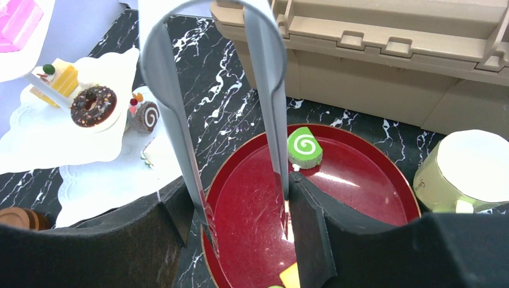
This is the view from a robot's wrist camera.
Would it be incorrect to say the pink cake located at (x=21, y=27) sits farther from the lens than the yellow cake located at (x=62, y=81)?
yes
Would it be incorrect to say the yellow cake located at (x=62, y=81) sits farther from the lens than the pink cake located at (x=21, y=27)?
no
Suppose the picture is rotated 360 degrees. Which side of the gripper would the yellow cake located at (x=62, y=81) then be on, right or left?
left
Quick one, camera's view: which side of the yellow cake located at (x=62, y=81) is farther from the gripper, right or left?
left
